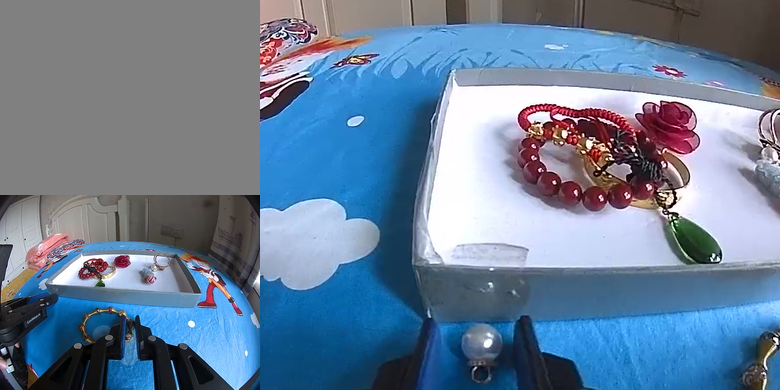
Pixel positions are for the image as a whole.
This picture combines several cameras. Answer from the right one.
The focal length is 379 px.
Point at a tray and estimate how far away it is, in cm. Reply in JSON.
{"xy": [602, 292], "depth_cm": 12.1}
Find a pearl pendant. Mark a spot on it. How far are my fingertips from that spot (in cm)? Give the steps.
Where the fingertips would meet: at (477, 337), depth ≈ 13.1 cm
Pearl pendant: at (481, 345), depth ≈ 12.0 cm
Forward = object depth − fingertip depth = 12.0 − 13.1 = -1.1 cm
Right of the fingertips ≈ 0.1 cm
Down from the fingertips ≈ 0.0 cm
Distance = √(forward² + right² + down²) = √((-1.1)² + 0.1² + 0.0²) = 1.1 cm
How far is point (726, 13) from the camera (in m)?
0.58
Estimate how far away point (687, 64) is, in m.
0.37
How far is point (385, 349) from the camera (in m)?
0.13
